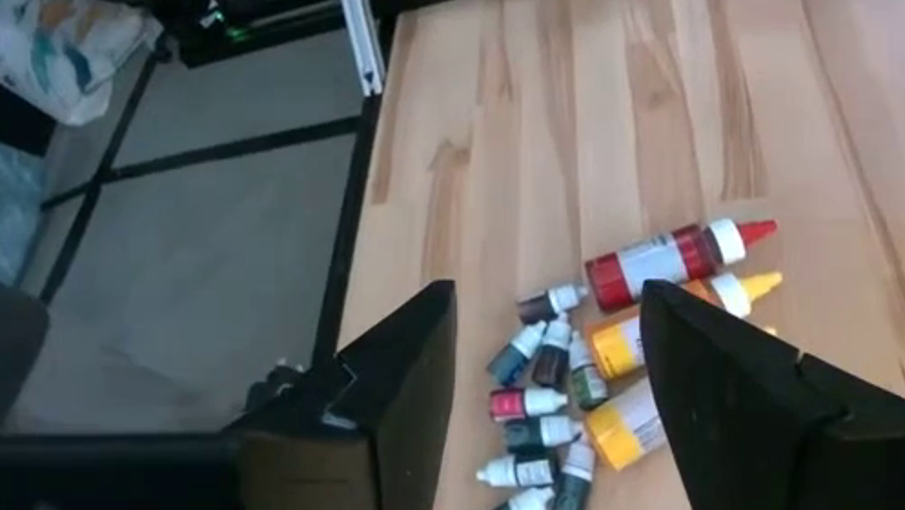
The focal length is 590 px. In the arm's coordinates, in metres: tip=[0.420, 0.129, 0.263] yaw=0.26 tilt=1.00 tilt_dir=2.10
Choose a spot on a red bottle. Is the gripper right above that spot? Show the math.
Red bottle: pixel (680, 257)
Going straight down, the gripper lands at: (708, 500)
Gap right in the picture: about 0.009 m (measured in the arm's xy plane; from this camera angle, the point appears left of the landing spot)
Gap up in the picture: about 0.130 m
Picture right, in the arm's axes = (cos(yaw), sin(yaw)) = (cos(0.26), sin(0.26)) = (0.966, 0.257)
Picture up, in the arm's axes = (-sin(yaw), cos(yaw)) = (-0.257, 0.966)
Move = gap right * picture right + gap up * picture up = 0.009 * (0.966, 0.257) + 0.130 * (-0.257, 0.966) = (-0.025, 0.128) m
Goal = tip + move = (0.420, 0.129) + (-0.025, 0.128) = (0.395, 0.257) m
Distance to move = sqrt((-0.025)^2 + 0.128^2) = 0.130 m
Lined up (within 0.02 m)? 0.130 >= 0.02, so no
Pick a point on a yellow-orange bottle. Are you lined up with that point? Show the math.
Yellow-orange bottle: pixel (729, 290)
Going straight down, the gripper lands at: (708, 500)
Gap right in the picture: about 0.032 m
Gap up in the picture: about 0.106 m
Picture right, in the arm's axes = (cos(yaw), sin(yaw)) = (cos(0.26), sin(0.26)) = (0.966, 0.257)
Picture up, in the arm's axes = (-sin(yaw), cos(yaw)) = (-0.257, 0.966)
Move = gap right * picture right + gap up * picture up = 0.032 * (0.966, 0.257) + 0.106 * (-0.257, 0.966) = (0.004, 0.111) m
Goal = tip + move = (0.420, 0.129) + (0.004, 0.111) = (0.424, 0.240) m
Distance to move = sqrt(0.004^2 + 0.111^2) = 0.111 m
Lined up (within 0.02 m)? 0.111 >= 0.02, so no
